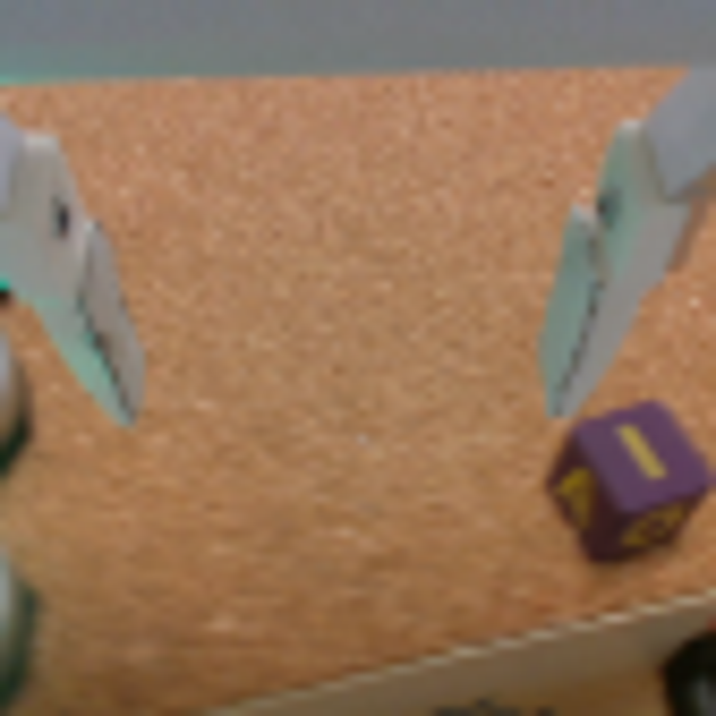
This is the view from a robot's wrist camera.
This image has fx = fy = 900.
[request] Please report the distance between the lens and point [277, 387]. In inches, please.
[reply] Around 13.1 in.
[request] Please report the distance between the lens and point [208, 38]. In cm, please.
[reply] Point [208, 38] sits about 8.1 cm away.
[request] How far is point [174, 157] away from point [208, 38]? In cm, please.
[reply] Somewhere around 34.1 cm.
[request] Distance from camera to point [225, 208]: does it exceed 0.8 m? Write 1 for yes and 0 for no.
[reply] 0
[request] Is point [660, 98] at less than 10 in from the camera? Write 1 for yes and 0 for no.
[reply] 0
